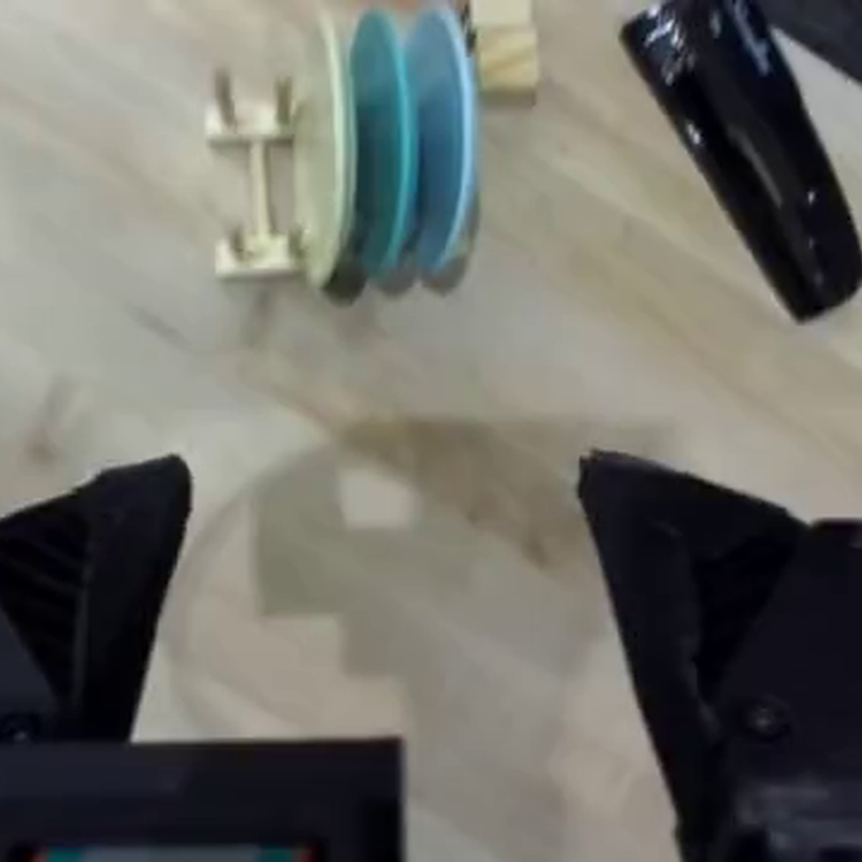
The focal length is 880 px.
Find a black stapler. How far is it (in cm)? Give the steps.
Position in the image: (700, 46)
Opposite edges: (708, 178), (808, 117)
Apparent size = sqrt((808 - 708)^2 + (178 - 117)^2) = 117 px
Actual size ≈ 5.7 cm
Distance from the camera = focal length * actual size / apparent size = 880 * 5.7 / 117 = 42.9 cm
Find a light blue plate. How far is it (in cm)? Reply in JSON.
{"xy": [441, 61], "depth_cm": 34.1}
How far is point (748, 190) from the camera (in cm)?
45.2
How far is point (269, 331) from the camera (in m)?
0.44
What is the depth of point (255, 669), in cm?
43.6
